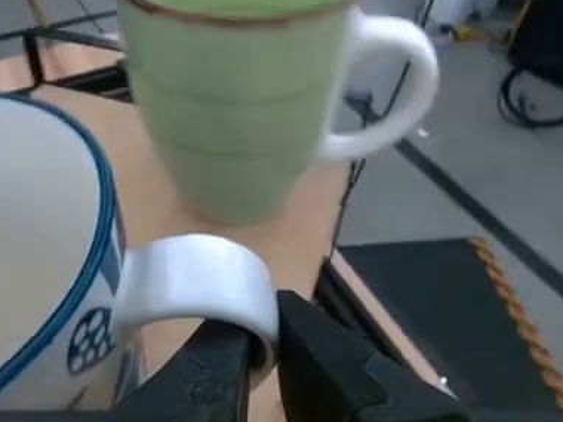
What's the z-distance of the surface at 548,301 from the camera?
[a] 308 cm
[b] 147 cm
b
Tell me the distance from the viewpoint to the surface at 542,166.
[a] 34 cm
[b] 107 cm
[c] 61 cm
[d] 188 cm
d
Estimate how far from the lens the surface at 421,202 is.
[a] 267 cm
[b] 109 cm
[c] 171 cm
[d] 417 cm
c
